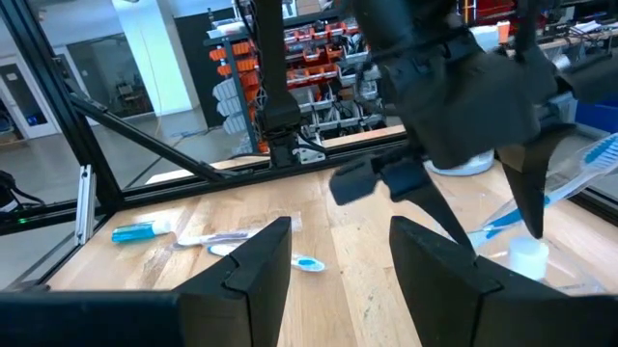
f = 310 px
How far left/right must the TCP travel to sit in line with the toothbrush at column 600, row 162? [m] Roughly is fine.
0.16 m to the right
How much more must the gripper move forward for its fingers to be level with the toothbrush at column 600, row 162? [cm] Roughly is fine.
~8 cm
